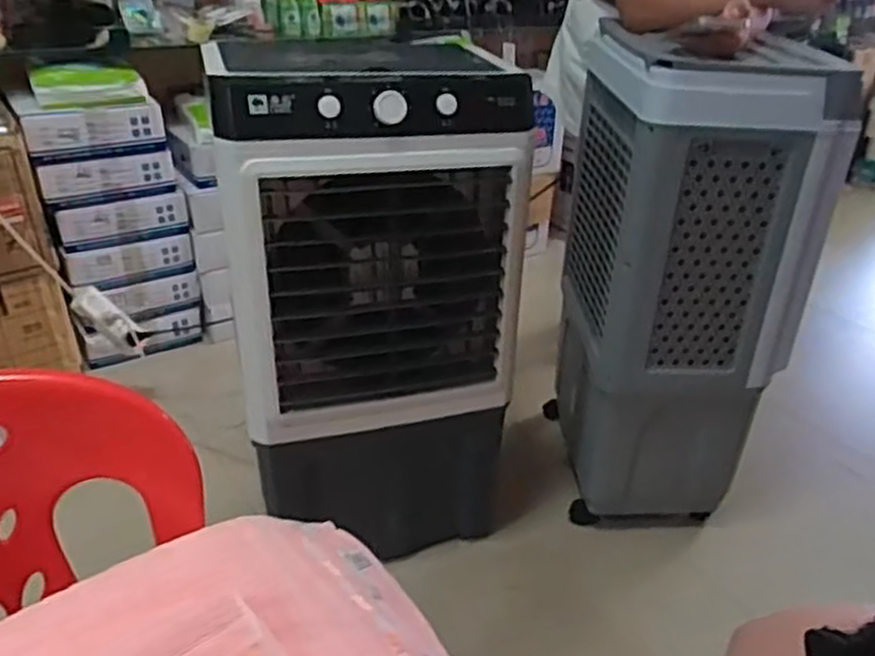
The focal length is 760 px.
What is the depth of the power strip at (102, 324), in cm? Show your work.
Endpoints: (72, 289), (141, 352)
Real size ≈ 19.4 cm
Apparent size = sqrt((141 - 72)^2 + (352 - 289)^2) = 93 px
Depth = focal length * real size / apparent size = 760 * 19.4 / 93 = 158.5 cm
